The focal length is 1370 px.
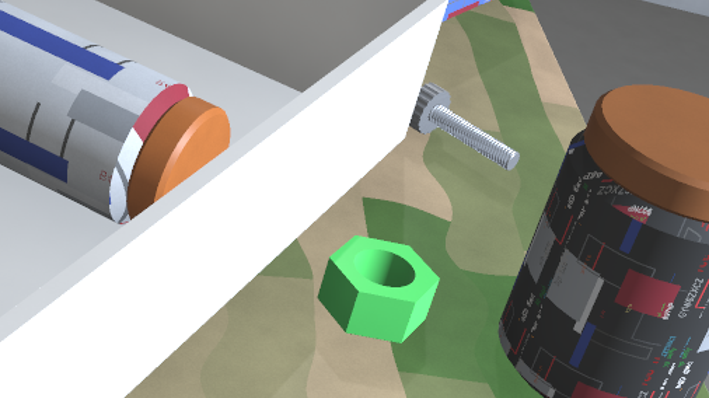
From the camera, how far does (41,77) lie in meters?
0.518

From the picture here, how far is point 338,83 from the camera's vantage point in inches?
21.03

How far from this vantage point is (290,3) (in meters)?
0.662

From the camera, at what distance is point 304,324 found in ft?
1.721

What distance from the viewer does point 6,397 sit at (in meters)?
0.375

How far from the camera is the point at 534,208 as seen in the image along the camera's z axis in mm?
646

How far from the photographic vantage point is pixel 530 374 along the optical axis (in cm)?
51.9

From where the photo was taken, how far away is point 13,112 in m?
0.519
